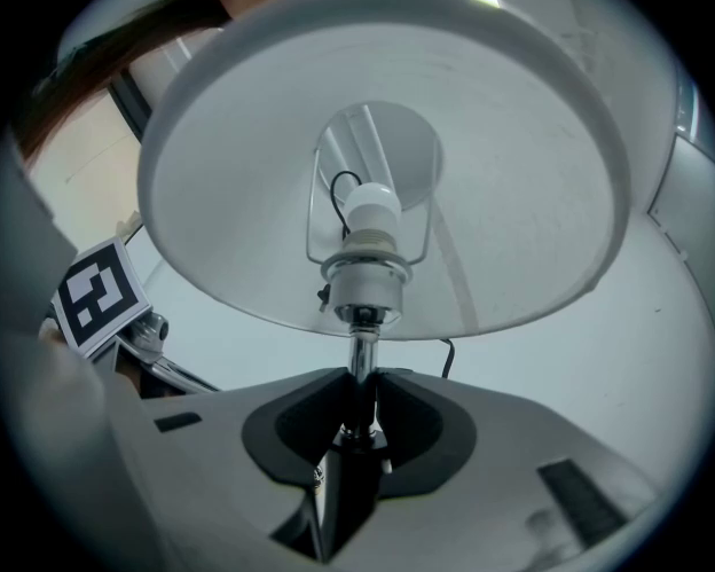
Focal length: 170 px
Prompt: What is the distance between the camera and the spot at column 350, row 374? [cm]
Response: 10.0 cm

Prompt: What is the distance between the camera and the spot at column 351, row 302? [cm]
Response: 10.0 cm

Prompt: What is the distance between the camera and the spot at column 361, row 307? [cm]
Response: 10.1 cm

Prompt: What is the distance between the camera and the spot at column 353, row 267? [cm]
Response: 10.3 cm

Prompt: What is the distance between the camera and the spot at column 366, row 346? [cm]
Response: 10.2 cm

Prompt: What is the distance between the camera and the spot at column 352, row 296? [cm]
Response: 10.0 cm

